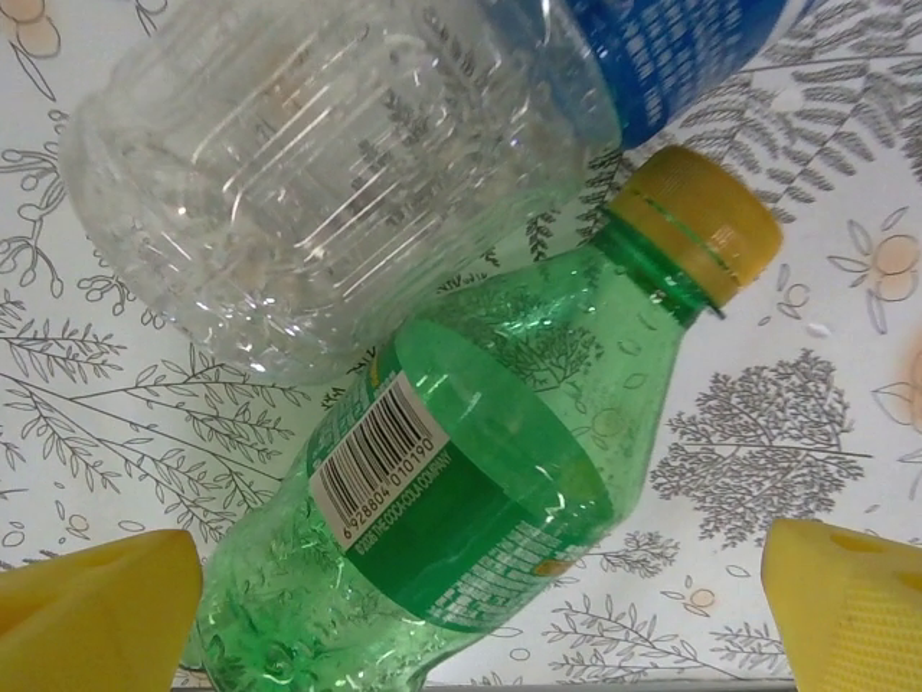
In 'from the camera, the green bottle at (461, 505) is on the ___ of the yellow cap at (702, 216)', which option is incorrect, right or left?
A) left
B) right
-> B)
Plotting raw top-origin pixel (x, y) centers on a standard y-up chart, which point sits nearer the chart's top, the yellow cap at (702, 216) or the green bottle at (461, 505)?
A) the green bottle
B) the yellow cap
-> A)
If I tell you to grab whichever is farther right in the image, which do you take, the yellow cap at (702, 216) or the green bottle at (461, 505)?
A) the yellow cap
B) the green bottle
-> A)
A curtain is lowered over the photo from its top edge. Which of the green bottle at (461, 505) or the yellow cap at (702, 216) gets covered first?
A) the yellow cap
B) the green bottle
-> A)
